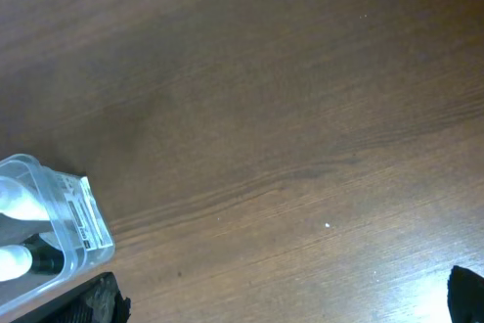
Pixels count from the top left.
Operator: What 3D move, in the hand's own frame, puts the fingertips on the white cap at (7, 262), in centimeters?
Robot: 23.7 left, then 11.8 down, then 14.9 forward
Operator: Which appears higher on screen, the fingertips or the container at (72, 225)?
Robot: the container at (72, 225)
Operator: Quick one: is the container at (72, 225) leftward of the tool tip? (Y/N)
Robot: Y
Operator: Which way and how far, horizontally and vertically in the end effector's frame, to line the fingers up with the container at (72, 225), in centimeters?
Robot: 20.7 left, then 11.4 down
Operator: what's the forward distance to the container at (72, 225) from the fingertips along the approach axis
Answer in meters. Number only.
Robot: 0.202
